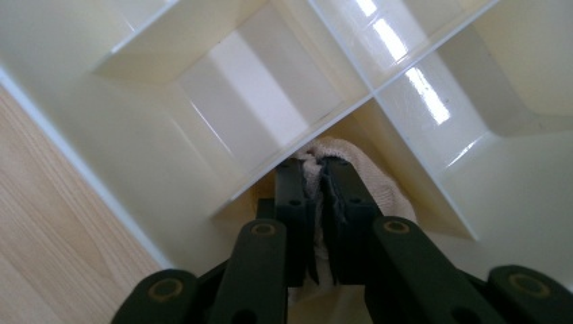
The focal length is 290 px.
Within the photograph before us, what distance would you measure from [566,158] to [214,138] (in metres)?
0.140

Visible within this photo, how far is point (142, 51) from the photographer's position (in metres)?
0.099

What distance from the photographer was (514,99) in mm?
130

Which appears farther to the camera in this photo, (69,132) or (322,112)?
(322,112)

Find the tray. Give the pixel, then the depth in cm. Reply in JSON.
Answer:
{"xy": [87, 135], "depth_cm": 7.0}

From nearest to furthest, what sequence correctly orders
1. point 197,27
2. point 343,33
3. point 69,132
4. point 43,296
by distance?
point 69,132, point 197,27, point 343,33, point 43,296

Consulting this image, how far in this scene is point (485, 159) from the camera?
134 millimetres

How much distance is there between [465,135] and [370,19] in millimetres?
68

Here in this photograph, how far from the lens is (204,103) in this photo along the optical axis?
0.136m

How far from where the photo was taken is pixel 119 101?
0.304 feet

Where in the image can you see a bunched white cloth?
(375,184)

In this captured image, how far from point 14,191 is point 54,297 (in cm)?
6.1

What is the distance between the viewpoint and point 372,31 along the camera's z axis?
129 millimetres

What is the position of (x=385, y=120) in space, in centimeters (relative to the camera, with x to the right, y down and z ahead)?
(4.4, -1.8, 13.0)

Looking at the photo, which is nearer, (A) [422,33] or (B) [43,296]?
(A) [422,33]

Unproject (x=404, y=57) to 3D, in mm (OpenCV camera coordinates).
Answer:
(53, -47, 130)

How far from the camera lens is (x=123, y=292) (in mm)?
156

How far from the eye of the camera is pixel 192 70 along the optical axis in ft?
0.440

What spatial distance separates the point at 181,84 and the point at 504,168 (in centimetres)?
14.9
